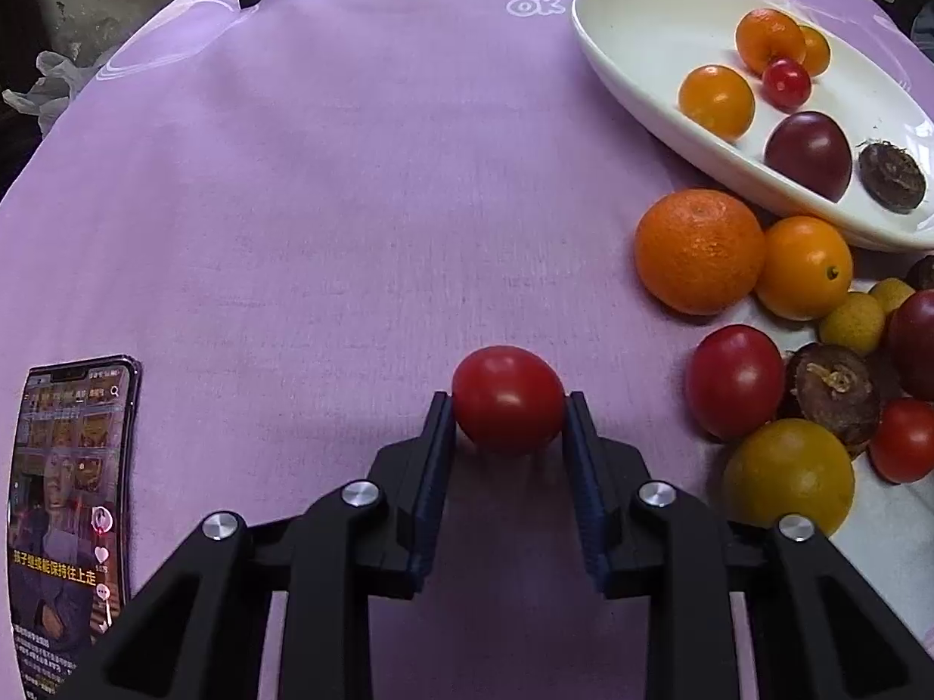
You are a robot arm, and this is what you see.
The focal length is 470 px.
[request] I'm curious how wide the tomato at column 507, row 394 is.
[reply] About 1.1 inches
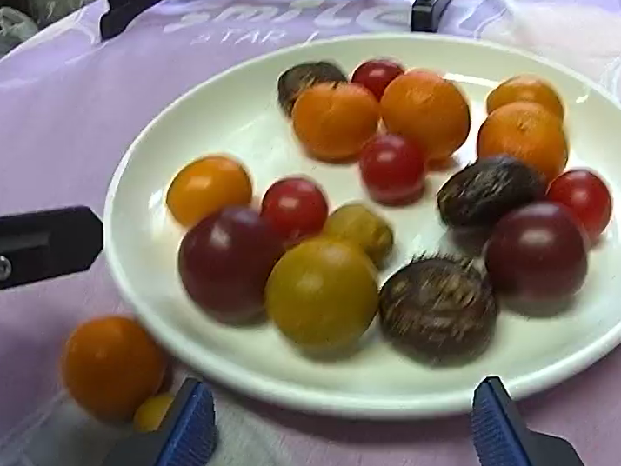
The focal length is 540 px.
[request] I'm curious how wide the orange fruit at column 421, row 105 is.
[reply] About 1.8 inches
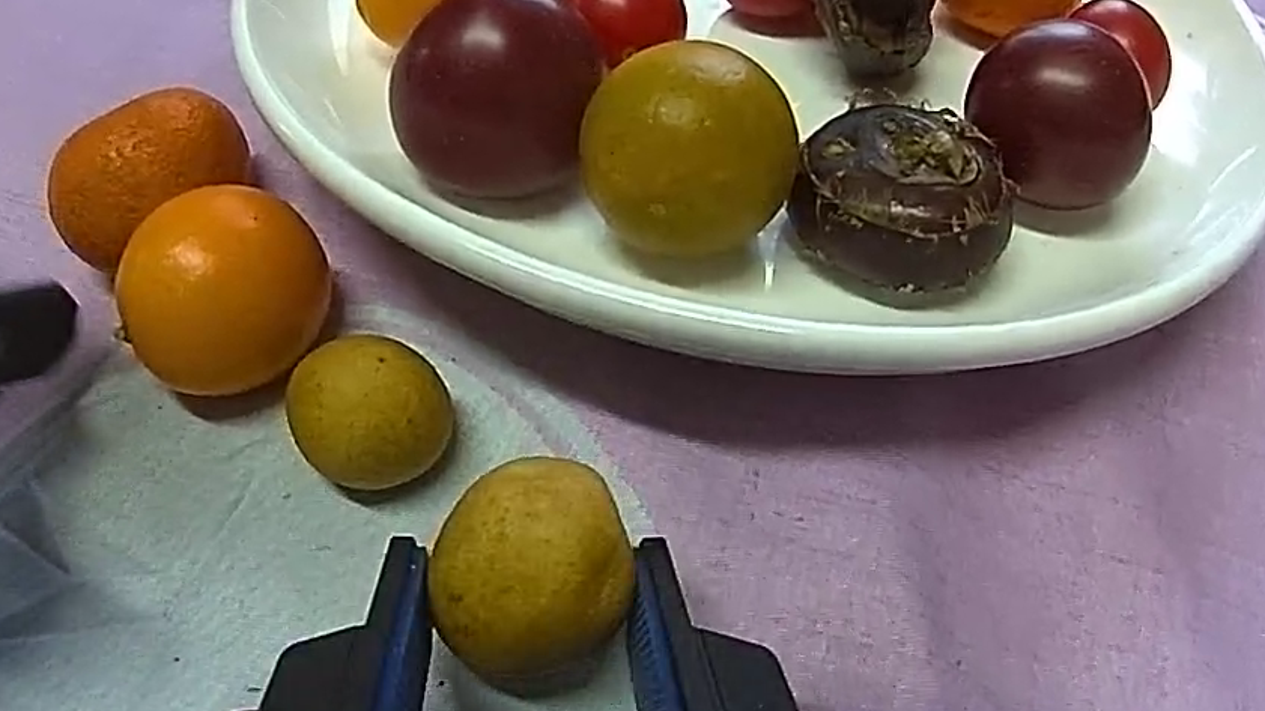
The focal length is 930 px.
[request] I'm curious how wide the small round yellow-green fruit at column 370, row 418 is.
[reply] About 1.0 inches
